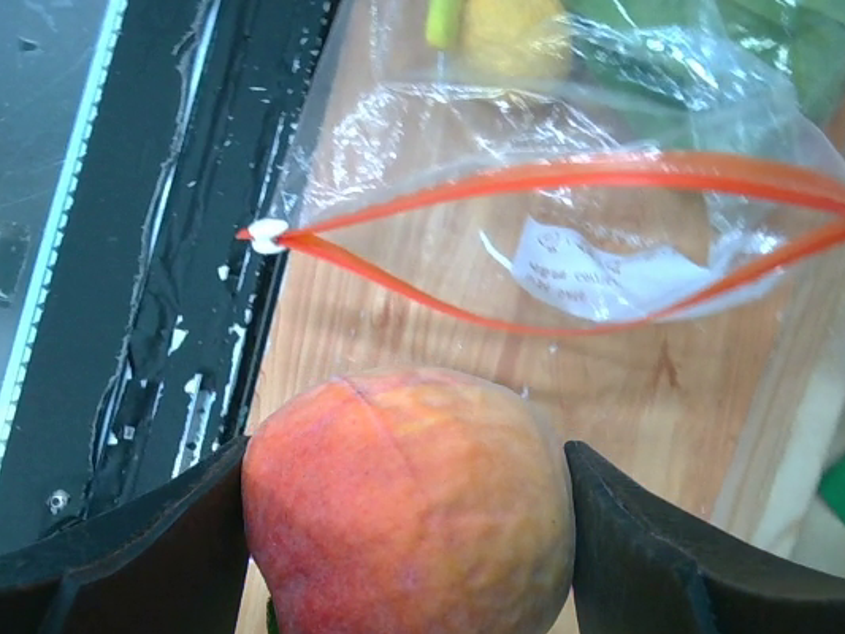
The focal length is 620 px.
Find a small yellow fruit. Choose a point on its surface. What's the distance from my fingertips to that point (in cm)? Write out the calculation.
Where the fingertips would meet: pixel (412, 457), depth ≈ 14.9 cm
Small yellow fruit: pixel (512, 38), depth ≈ 27.1 cm
Forward = object depth - fingertip depth = 27.1 - 14.9 = 12.2 cm
Right of the fingertips ≈ 3.9 cm
Down from the fingertips ≈ -16.9 cm
Total distance = √(forward² + right² + down²) = √(12.2² + 3.9² + (-16.9)²) = 21.2 cm
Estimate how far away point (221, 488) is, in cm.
11.6
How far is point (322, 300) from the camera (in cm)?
32.6
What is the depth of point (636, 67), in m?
0.248
